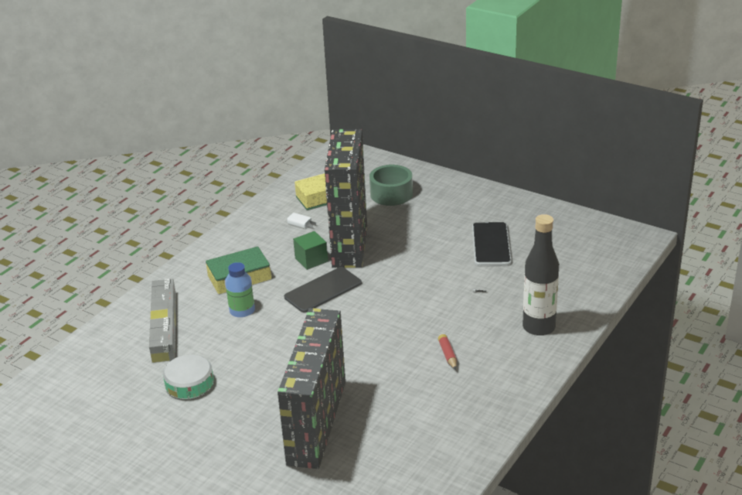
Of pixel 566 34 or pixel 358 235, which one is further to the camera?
pixel 566 34

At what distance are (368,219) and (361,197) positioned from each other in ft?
0.57

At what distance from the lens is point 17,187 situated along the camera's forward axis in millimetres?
4409

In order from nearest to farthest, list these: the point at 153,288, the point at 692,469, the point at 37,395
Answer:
1. the point at 37,395
2. the point at 153,288
3. the point at 692,469

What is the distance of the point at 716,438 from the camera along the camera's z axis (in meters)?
3.13

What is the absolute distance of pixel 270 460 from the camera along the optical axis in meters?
1.83

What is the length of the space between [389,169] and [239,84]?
84.39 inches

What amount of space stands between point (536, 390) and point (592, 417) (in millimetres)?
816

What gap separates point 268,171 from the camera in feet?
14.54

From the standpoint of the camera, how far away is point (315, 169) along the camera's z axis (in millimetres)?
2591

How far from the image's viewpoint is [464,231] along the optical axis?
235.7 centimetres

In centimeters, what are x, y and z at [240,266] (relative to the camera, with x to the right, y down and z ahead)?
(-24.1, 3.5, 211.4)

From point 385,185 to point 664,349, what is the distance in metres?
0.71

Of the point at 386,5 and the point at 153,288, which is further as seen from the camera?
the point at 386,5

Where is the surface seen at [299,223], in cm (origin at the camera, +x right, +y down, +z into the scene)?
(-14.9, -5.1, 238.6)

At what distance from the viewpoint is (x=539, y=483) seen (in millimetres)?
2930

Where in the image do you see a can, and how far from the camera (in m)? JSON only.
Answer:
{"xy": [188, 377], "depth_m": 1.959}

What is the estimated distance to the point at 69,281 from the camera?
3878 mm

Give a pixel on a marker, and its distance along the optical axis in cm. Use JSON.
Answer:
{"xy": [447, 350], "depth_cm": 201.6}
